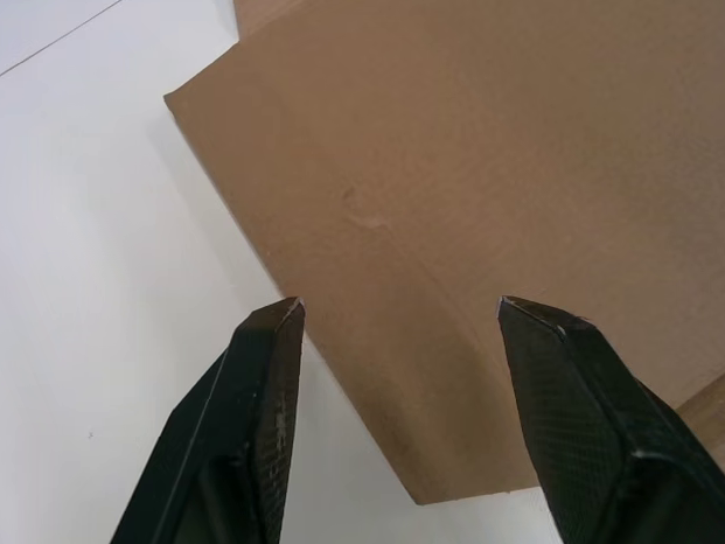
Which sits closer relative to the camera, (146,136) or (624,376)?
(624,376)

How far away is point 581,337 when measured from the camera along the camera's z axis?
2.84 inches

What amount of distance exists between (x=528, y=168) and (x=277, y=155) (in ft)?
0.271

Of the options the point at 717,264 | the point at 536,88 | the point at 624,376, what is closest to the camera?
the point at 624,376

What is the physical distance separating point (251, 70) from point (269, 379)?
0.143 m

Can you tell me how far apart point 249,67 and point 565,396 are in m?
0.161

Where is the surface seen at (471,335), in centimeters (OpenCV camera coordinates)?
(2.9, 1.7, 12.5)

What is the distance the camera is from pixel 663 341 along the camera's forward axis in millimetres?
116

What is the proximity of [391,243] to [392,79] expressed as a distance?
0.213 feet

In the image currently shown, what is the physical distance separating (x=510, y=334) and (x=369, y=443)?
55mm

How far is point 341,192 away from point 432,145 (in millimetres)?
35

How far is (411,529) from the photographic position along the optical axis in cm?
11.5

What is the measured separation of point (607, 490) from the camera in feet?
0.197

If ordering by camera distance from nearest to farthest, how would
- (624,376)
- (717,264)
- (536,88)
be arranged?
(624,376) < (717,264) < (536,88)

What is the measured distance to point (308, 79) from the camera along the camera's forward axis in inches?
6.52

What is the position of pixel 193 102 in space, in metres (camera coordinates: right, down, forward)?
(-0.065, -0.065, 0.174)

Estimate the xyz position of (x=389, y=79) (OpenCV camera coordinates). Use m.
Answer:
(0.010, -0.069, 0.163)

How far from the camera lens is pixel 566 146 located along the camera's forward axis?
143 millimetres

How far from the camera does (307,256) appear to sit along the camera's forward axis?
143 mm

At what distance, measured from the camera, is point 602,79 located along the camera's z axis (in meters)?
0.145

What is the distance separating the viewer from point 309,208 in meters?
0.148

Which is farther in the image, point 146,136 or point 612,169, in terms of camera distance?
point 146,136

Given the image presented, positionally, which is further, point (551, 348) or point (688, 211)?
point (688, 211)
